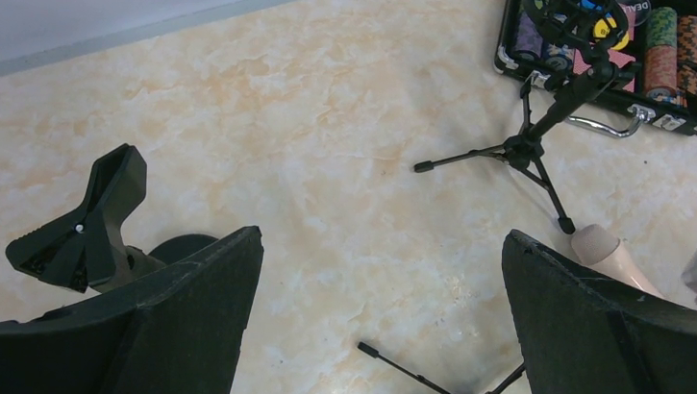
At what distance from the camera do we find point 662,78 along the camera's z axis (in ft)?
1.652

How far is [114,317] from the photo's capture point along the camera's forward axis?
75 millimetres

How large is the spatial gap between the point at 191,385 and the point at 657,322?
0.098 m

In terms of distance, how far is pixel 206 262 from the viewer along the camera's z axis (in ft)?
0.363

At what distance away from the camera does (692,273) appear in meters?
0.250

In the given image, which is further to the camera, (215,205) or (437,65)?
(437,65)

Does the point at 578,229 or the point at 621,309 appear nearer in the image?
the point at 621,309

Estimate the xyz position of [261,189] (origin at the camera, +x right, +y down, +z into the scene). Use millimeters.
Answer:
(-95, -8, 464)

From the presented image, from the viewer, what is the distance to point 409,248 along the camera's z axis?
457 millimetres

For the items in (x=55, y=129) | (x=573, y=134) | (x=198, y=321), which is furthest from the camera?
(x=573, y=134)

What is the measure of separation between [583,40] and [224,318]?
353 millimetres

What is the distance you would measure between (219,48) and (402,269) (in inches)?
13.54

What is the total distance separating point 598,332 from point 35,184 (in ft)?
1.723

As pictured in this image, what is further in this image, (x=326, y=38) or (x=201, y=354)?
(x=326, y=38)

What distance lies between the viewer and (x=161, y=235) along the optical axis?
44.1 cm

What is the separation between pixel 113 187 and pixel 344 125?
0.306m

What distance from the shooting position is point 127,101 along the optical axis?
0.484 m

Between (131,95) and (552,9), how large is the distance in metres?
0.450

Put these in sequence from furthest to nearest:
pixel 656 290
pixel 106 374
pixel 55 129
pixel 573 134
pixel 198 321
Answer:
pixel 573 134, pixel 55 129, pixel 656 290, pixel 198 321, pixel 106 374

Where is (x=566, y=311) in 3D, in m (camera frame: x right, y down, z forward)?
(0.051, 0.027, 0.093)

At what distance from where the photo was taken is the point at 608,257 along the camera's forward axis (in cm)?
42.4

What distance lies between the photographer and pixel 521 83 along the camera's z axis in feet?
1.756

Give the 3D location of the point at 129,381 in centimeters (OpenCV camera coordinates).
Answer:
(-3.9, 3.3, 7.7)
